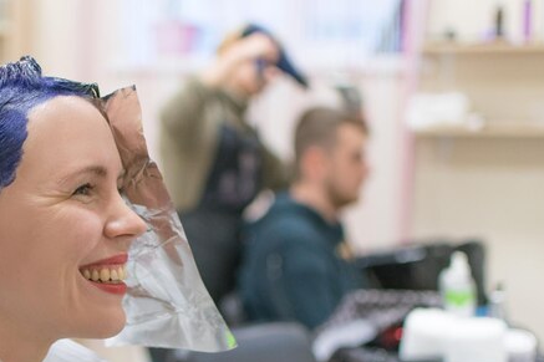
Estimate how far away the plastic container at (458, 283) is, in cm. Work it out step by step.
Edge pixels: (455, 251), (469, 316)
Real size: about 16.6 cm
Size in the image = sqrt((469 - 455)^2 + (316 - 251)^2) = 66 px
Focal length: about 990 px
Distance = focal length * real size / size in the image = 990 * 16.6 / 66 = 249.0 cm
